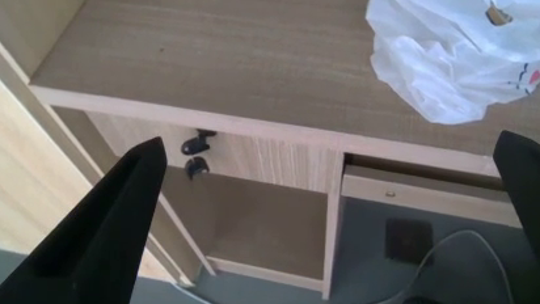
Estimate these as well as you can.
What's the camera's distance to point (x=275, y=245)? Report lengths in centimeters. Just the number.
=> 92.7
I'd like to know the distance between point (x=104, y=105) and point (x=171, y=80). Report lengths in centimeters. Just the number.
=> 7.2
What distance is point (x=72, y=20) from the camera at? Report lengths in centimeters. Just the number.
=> 48.3
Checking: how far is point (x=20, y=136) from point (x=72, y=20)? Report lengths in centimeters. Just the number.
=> 14.8
